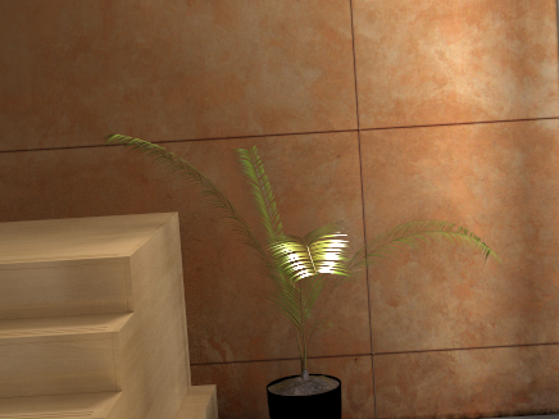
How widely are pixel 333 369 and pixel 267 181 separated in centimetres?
82

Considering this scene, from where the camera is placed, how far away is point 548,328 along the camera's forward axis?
4581 millimetres

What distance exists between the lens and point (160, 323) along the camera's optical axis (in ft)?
13.5

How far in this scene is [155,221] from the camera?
4389 millimetres

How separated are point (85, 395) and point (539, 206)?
203cm

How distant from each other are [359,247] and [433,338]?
1.58ft

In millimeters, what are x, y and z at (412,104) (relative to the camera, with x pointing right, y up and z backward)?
(529, 419, -4493)

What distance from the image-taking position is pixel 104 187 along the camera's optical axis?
4.62 meters

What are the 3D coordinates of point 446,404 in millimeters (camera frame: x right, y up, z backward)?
(685, -796, -4653)

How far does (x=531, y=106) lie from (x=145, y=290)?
171 cm

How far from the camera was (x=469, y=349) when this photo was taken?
4.62 metres

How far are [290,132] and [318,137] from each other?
11 cm

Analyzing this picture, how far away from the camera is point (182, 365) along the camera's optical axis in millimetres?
4521

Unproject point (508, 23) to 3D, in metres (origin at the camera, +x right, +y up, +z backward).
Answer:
(0.90, 0.73, -4.43)

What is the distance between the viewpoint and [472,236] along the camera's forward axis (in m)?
4.55

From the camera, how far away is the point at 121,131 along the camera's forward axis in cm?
458

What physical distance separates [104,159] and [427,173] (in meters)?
1.30

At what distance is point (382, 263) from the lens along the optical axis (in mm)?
4589
